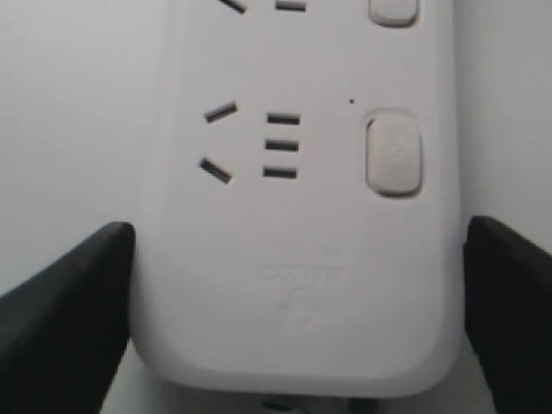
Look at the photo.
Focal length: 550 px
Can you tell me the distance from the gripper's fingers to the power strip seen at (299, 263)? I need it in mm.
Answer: 11
